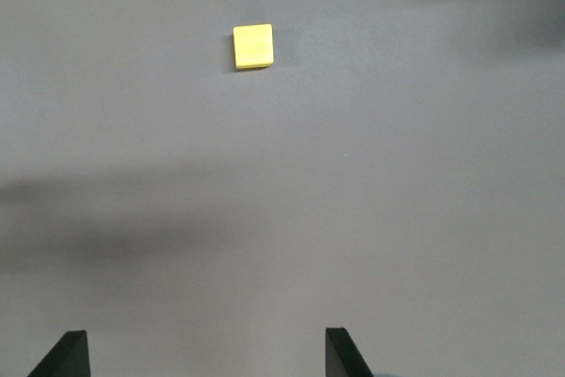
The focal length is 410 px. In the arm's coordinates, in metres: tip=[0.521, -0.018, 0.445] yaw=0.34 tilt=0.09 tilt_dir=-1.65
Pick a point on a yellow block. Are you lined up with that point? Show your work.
Yellow block: pixel (253, 41)
Spot straight below the gripper: (234, 171)
Offset right in the picture ≈ 0.029 m
Offset up in the picture ≈ 0.174 m
Picture right, in the arm's axes = (cos(yaw), sin(yaw)) = (cos(0.34), sin(0.34)) = (0.943, 0.333)
Picture up, in the arm's axes = (-sin(yaw), cos(yaw)) = (-0.333, 0.943)
Move = offset right * picture right + offset up * picture up = 0.029 * (0.943, 0.333) + 0.174 * (-0.333, 0.943) = (-0.031, 0.174) m
New position = tip + move = (0.521, -0.018) + (-0.031, 0.174) = (0.490, 0.156) m
Distance to move = sqrt((-0.031)^2 + 0.174^2) = 0.177 m
Lined up (within 0.02 m)? 0.177 >= 0.02, so no
